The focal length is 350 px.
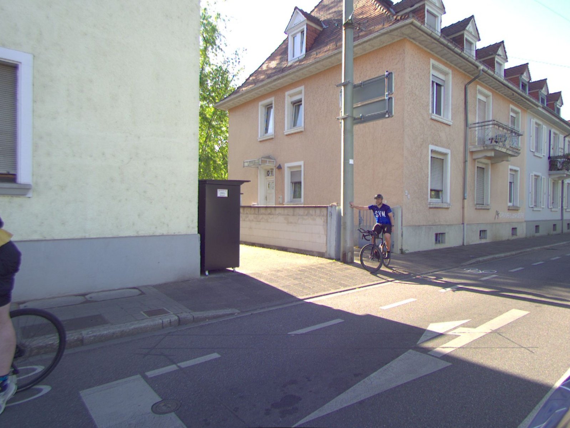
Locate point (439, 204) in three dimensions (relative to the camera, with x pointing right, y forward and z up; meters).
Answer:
(5.91, 13.51, 0.35)

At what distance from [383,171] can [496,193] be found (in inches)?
321

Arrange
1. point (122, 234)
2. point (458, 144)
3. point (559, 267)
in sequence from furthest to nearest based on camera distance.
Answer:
point (458, 144)
point (559, 267)
point (122, 234)

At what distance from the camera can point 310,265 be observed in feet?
28.7

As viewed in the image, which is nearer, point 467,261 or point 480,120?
point 467,261

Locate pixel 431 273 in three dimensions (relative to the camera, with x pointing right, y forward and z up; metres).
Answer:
(3.62, 8.78, -1.42)

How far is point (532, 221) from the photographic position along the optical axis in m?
20.7

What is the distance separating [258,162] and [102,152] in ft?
36.8

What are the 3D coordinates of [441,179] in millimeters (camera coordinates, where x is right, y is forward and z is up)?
(6267, 14152, 1346)

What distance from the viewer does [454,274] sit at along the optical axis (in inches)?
341

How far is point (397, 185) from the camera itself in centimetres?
1233

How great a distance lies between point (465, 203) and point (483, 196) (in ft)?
8.06

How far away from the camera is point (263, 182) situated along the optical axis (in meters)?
18.6

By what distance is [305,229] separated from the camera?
1087 centimetres

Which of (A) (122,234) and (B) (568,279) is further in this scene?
(B) (568,279)

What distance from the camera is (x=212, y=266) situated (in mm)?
7480

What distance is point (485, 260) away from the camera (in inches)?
438

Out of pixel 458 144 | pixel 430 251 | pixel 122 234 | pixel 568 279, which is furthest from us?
pixel 458 144

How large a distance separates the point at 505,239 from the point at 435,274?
1096cm

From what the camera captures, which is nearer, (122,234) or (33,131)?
(33,131)

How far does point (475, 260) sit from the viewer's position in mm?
10978

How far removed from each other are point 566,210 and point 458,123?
57.7 ft

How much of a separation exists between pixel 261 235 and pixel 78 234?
7252 millimetres
